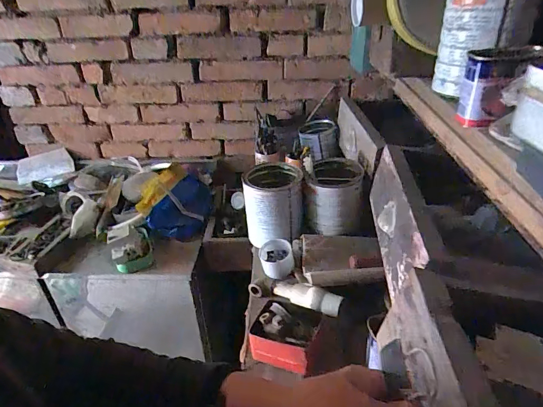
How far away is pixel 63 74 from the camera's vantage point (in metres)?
1.033

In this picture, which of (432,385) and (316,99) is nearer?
(432,385)

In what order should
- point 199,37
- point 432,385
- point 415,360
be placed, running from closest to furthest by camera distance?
point 432,385, point 415,360, point 199,37

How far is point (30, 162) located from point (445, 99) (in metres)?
1.194

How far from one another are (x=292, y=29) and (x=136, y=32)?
1.374 ft

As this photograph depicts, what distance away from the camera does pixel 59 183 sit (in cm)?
115.6

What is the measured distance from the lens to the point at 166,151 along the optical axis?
1.163 m

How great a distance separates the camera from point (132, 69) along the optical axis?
3.372ft

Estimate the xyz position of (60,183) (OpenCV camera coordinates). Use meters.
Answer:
(-0.658, -0.062, 1.155)

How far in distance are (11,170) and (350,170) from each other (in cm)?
107.9

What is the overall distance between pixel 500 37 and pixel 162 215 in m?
0.799

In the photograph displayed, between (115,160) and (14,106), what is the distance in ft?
1.048

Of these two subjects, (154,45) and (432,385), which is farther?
(154,45)

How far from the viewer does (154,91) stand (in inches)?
42.18

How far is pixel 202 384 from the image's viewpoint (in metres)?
0.312

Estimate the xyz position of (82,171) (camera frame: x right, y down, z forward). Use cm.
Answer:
(-59.4, -10.2, 115.7)

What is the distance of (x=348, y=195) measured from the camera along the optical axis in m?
0.729

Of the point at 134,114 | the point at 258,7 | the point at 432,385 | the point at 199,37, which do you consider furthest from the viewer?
the point at 134,114

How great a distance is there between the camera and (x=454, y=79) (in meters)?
0.572

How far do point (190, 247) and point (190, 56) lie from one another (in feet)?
1.724

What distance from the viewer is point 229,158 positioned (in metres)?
1.145

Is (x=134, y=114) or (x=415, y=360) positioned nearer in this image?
(x=415, y=360)

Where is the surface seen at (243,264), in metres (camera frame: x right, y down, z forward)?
(-0.078, 0.167, 1.008)
